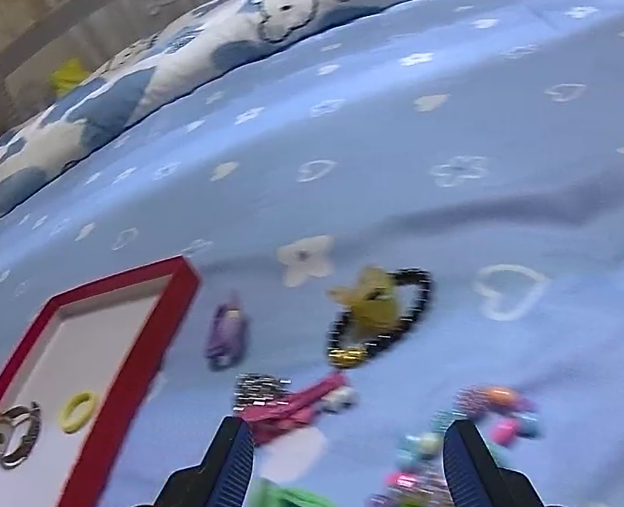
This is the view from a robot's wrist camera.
Of pixel (278, 350) and pixel (20, 82), the one nearer the lens is pixel (278, 350).
The camera's distance to pixel (146, 215) is greater than its distance to pixel (457, 156) by 195 millimeters.
Measured from the camera, the farther of pixel (278, 58) and pixel (491, 283) is pixel (278, 58).
Measured from the camera, pixel (78, 396) is 329 millimeters away.
The distance separating pixel (457, 156) and pixel (278, 350) is roughly 210 millimeters.
